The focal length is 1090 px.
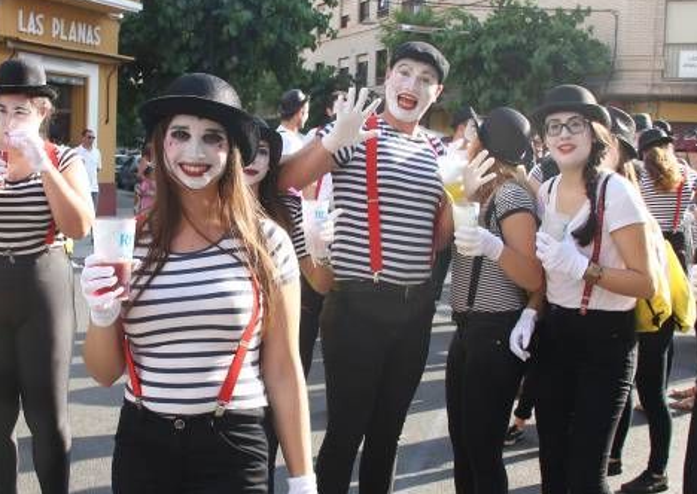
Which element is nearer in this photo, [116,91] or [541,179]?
[541,179]

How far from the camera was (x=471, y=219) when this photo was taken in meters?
4.01

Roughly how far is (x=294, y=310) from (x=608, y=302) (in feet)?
5.44

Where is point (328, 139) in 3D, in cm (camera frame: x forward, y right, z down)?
(390, -7, -38)

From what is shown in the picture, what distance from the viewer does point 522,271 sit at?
4190 mm

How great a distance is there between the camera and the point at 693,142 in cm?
940

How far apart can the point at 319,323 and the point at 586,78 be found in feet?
99.0

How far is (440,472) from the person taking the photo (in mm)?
6114

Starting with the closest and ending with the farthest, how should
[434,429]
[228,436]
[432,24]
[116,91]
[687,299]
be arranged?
[228,436] → [687,299] → [434,429] → [116,91] → [432,24]

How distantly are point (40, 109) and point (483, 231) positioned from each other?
193 cm

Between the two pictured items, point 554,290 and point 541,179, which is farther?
point 541,179

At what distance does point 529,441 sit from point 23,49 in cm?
1819

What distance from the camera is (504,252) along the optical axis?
4.16 m

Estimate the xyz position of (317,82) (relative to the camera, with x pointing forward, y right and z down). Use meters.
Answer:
(32.03, -0.90, -4.75)

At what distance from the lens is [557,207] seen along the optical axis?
13.9 ft

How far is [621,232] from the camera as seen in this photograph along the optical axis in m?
4.03

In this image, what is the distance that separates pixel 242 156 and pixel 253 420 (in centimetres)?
69

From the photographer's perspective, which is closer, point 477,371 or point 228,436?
point 228,436

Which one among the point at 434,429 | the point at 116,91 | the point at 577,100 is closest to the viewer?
the point at 577,100

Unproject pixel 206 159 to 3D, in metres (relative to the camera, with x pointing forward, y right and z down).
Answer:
(2.80, -0.36, -0.22)

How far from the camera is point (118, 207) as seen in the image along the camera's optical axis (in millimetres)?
29652

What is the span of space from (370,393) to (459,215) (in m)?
0.79

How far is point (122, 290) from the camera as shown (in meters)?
2.61
